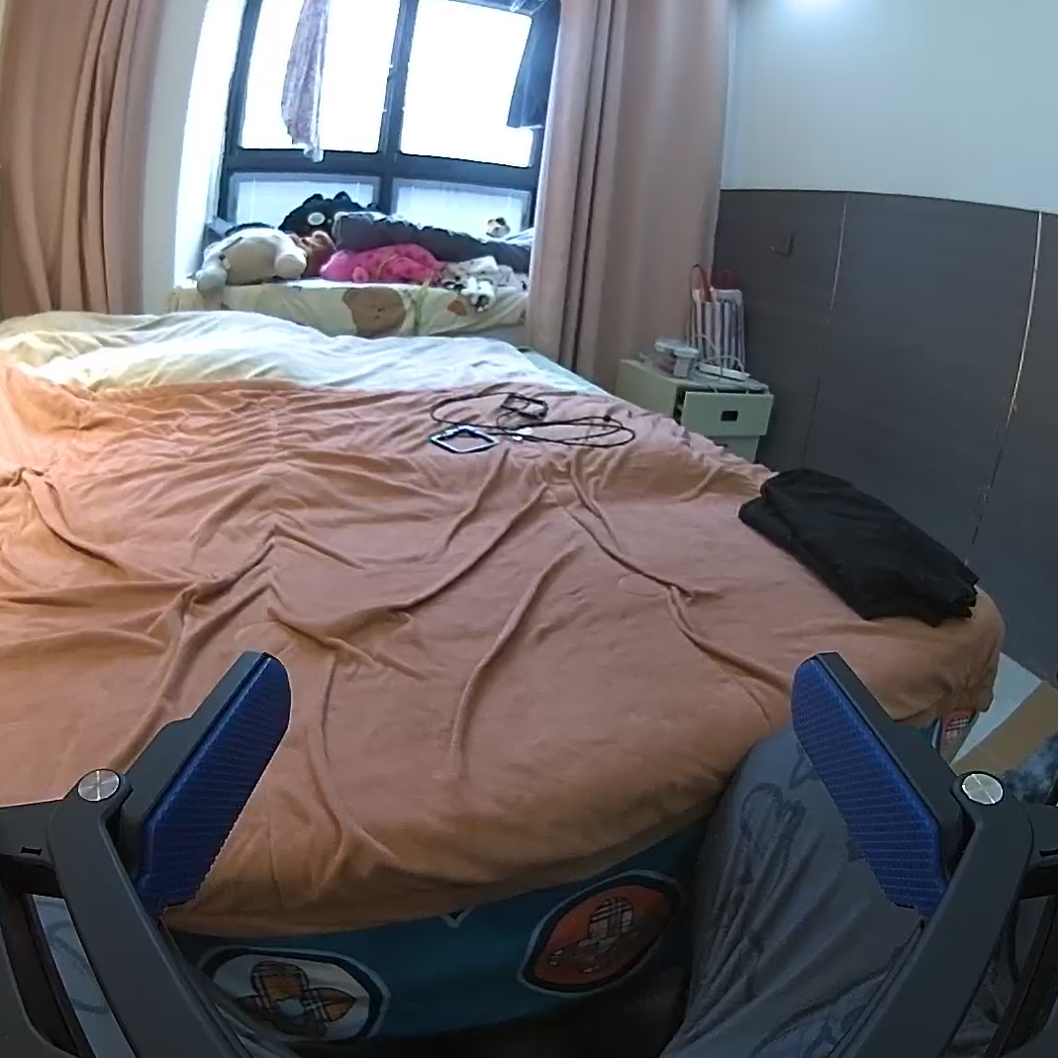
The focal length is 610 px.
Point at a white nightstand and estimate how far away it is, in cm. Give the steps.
Location: (729, 413)
Opposite edges: (626, 359), (766, 427)
Size in the image = sqrt((766 - 626)**2 + (427 - 359)**2) = 156 px
Physical size ~ 51.9 cm
Depth = focal length * physical size / size in the image = 610 * 51.9 / 156 = 202.9 cm
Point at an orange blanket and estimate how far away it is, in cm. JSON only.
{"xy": [531, 654], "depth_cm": 50.1}
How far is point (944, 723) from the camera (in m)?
0.553
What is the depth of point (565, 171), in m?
1.763
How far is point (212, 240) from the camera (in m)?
2.089
